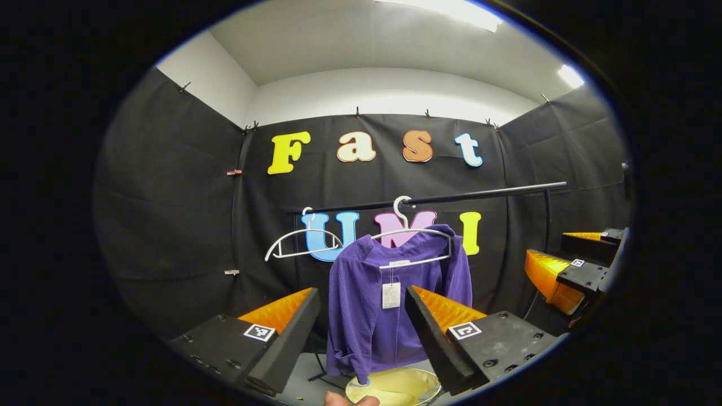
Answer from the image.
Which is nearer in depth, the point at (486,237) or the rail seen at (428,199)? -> The rail seen at (428,199)
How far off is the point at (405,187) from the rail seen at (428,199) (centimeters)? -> About 62.7cm
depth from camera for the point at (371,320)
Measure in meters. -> About 0.372m
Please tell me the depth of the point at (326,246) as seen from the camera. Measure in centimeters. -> About 95.8cm
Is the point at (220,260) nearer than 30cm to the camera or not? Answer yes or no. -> No
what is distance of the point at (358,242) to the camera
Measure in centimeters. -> About 41.4cm
